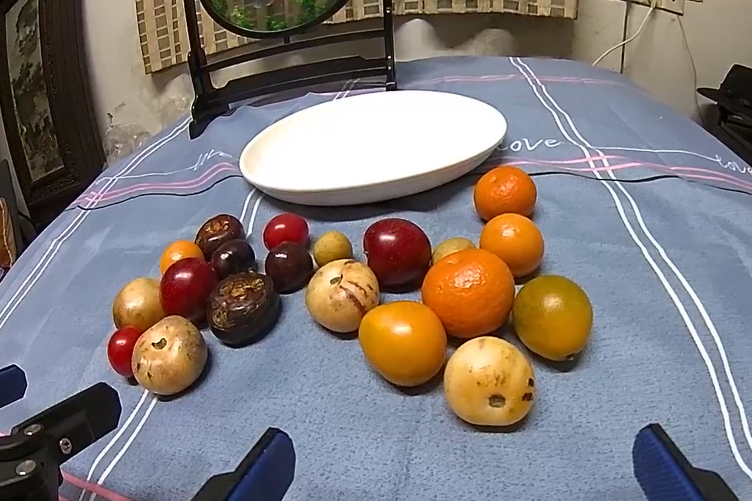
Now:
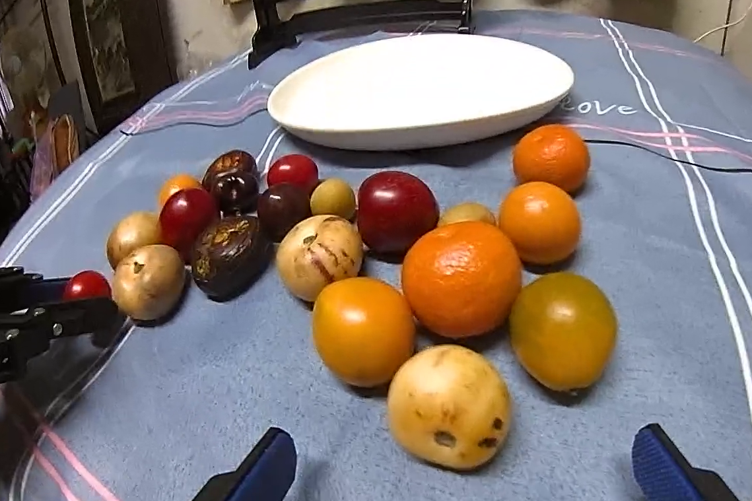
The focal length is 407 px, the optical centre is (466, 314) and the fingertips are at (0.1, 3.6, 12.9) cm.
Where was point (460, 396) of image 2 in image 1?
[504, 365]
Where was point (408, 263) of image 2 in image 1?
[429, 286]
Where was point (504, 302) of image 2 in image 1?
[507, 304]
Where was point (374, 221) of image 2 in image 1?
[384, 260]
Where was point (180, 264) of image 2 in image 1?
[194, 327]
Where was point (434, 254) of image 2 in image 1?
[452, 275]
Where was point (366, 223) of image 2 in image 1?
[377, 263]
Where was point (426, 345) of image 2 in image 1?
[448, 349]
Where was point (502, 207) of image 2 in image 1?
[481, 237]
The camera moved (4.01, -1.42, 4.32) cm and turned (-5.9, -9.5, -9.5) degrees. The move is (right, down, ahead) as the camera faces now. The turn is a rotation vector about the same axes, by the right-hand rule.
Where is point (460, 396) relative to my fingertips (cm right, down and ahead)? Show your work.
In image 1: (504, 365)
Lens distortion: small
Without the rotation = (504, 365) rotated by (5.9, 9.5, 9.5) degrees = (567, 335)
Shift in x = 567 - 460 = 107 px
Pixels from centre = 567 - 466 = 101 px
Depth = (focal length * move right - pixels from centre * move ahead) / shift = (407 * 4.01 - 101 * 4.32) / 107 = (1632.07 - 436.32) / 107 = 1195.75 / 107 = 11.2 cm
Right of the camera = (x - centre x) * depth / focal length = (460 - 466) * 11.2 / 407 = -0.2 cm
Down from the camera = (y - centre y) * depth / focal length = (396 - 314) * 11.2 / 407 = 2.3 cm
Offset = (right, down, depth) - fingertips = (-0.2, 2.3, 11.2) - (0.1, 3.6, 12.9) = (-0.3, -1.3, -1.7) cm
Would closing now pinch that exact spot? no
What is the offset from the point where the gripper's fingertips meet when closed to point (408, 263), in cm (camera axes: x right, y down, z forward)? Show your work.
In image 1: (429, 286)
Lens distortion: small
Without the rotation = (429, 286) rotated by (5.9, 9.5, 9.5) degrees = (505, 243)
Shift in x = 505 - 408 = 97 px
Pixels from centre = 505 - 466 = 39 px
Depth = (focal length * move right - pixels from centre * move ahead) / shift = (407 * 4.01 - 39 * 4.32) / 97 = (1632.07 - 168.48) / 97 = 1463.59 / 97 = 15.1 cm
Right of the camera = (x - centre x) * depth / focal length = (408 - 466) * 15.1 / 407 = -2.2 cm
Down from the camera = (y - centre y) * depth / focal length = (263 - 314) * 15.1 / 407 = -1.9 cm
Offset = (right, down, depth) - fingertips = (-2.2, -1.9, 15.1) - (0.1, 3.6, 12.9) = (-2.3, -5.5, 2.2) cm
Would closing now pinch that exact spot? no
